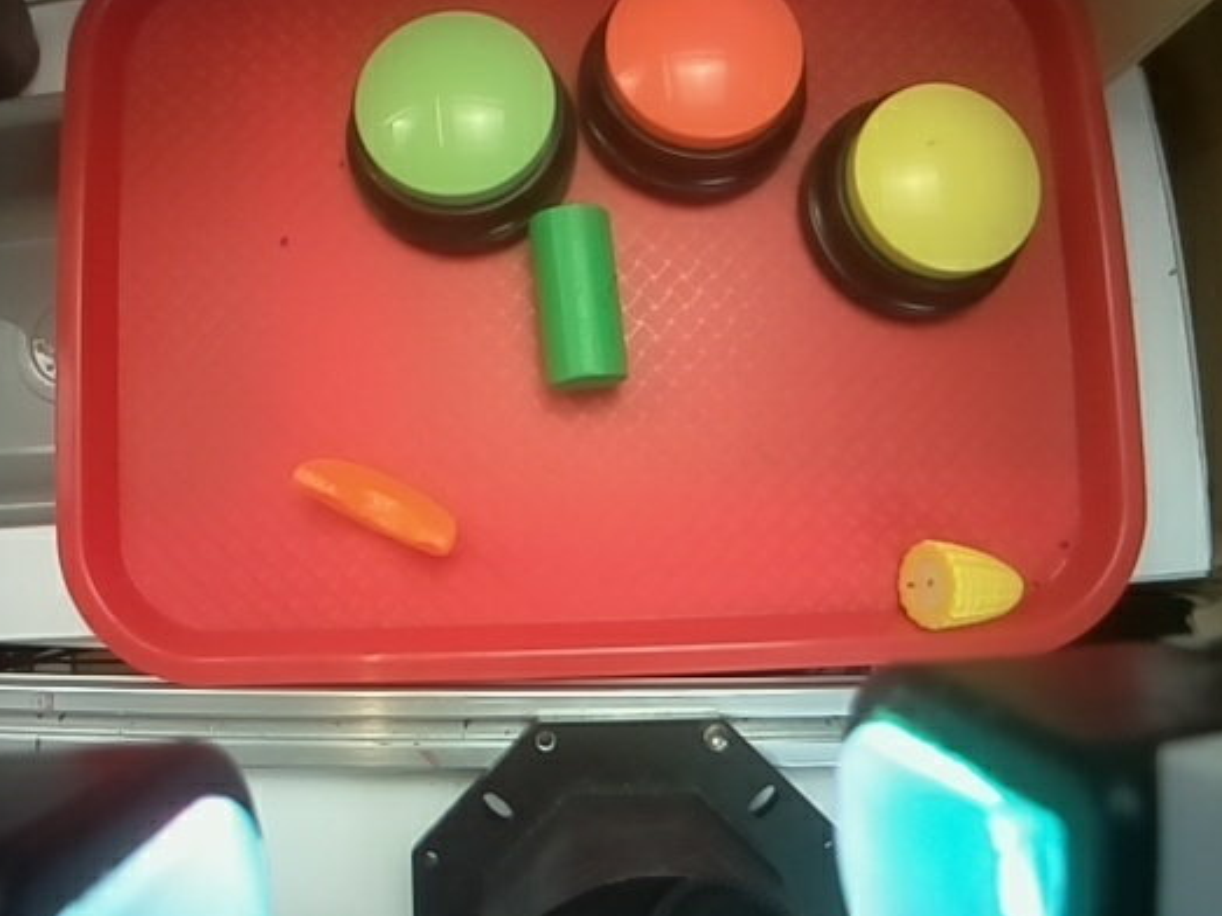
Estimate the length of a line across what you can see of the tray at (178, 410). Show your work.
Actual size: about 40.7 cm
Edges: (59, 313), (1129, 313)
Size in pixels = 1129 - 59 = 1070 px
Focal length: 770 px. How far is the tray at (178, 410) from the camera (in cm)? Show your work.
Depth = focal length * actual size / size in pixels = 770 * 40.7 / 1070 = 29.3 cm
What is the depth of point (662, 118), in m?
0.26
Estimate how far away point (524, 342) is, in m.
0.29
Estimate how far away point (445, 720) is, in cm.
28.8
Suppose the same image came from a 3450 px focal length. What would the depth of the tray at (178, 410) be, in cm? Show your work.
Depth = focal length * actual size / size in pixels = 3450 * 40.7 / 1070 = 131.2 cm
